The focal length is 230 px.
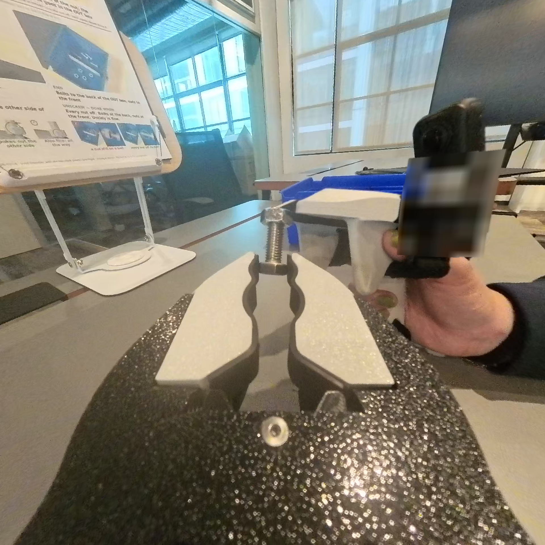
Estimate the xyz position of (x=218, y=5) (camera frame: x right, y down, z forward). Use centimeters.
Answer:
(-65.8, -328.0, 281.3)

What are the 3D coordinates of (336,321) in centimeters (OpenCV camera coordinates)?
(2.3, 1.8, 8.3)

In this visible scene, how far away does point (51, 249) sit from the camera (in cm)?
283.6

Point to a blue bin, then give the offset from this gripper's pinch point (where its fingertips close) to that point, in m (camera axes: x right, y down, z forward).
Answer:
[354, 182], offset (0.190, -0.200, 0.389)

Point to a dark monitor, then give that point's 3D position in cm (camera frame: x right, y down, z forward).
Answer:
(486, 59), at (165.8, -165.1, 177.0)

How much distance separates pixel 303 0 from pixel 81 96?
4.753m

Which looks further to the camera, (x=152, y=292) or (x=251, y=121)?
(x=251, y=121)

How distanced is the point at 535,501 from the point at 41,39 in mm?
656

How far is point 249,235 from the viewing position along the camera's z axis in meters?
0.528

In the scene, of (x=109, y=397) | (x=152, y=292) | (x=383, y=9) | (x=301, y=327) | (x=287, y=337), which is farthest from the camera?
(x=383, y=9)

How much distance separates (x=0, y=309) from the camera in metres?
0.321

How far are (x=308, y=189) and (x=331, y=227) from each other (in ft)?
1.328

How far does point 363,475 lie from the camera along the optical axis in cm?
4.4

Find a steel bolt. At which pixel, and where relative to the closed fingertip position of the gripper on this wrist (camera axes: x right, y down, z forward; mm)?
(273, 241), offset (0, -8, -18)

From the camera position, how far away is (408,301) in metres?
0.192

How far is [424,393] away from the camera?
0.061 metres

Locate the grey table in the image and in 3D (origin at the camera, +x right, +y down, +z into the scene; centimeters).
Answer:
(73, 354), at (-20.4, 8.4, 23.4)

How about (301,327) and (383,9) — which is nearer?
(301,327)

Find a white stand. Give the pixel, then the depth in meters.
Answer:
(127,265), 0.408 meters

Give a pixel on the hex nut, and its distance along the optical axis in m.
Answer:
(272,269), 0.124 m

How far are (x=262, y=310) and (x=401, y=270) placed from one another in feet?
0.544

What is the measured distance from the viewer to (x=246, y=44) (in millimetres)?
3396

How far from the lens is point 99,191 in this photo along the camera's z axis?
3.140 m
